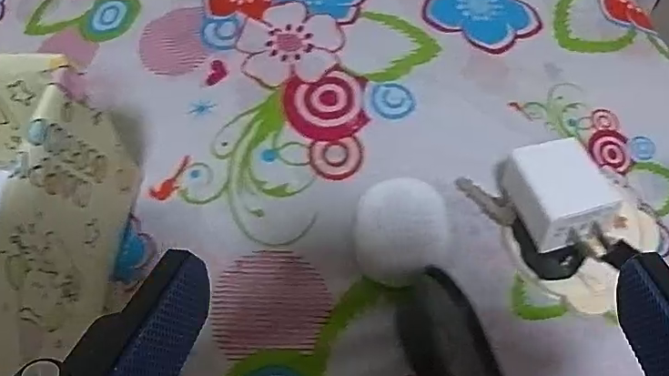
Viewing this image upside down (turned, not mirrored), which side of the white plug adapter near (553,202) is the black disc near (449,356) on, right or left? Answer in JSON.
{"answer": "right"}

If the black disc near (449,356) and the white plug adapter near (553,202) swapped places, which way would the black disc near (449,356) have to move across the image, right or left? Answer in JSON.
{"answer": "right"}

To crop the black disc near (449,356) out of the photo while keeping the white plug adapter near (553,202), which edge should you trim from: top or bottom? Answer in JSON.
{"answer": "bottom"}

